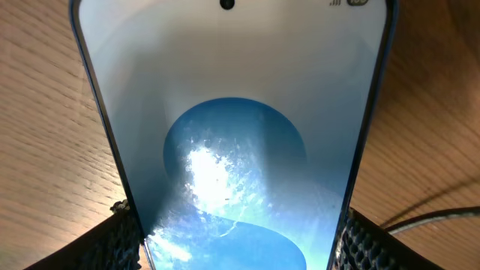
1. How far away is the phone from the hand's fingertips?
5.6 cm.
